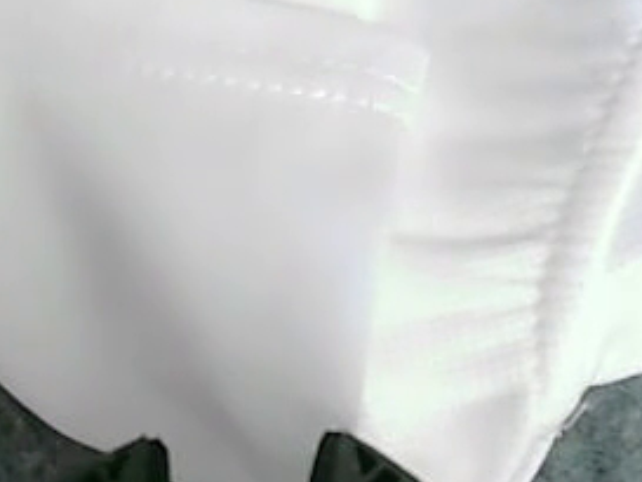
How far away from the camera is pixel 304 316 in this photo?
0.137 metres

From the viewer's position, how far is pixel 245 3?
15.0cm

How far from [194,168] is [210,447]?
0.038m

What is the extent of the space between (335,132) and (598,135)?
0.039 m

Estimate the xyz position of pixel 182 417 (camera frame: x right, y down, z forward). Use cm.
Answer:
(-1.9, 2.4, 14.2)

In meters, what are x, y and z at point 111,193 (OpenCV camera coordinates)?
(-0.028, -0.006, 0.142)

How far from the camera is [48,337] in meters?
0.144

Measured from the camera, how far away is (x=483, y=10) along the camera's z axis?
16.0cm

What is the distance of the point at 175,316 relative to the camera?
139 millimetres

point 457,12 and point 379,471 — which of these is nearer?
point 379,471

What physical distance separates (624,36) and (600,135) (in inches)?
0.68

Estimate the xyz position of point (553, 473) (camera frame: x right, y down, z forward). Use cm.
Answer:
(3.7, 3.7, 16.9)

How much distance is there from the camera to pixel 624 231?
0.157m

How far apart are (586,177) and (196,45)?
0.190 feet

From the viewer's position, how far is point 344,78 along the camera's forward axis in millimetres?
148

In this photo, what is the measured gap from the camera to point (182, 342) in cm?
13.9

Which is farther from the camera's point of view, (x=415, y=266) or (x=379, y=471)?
(x=415, y=266)

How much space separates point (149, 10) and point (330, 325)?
5.1cm

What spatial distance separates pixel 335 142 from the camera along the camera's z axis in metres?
0.145
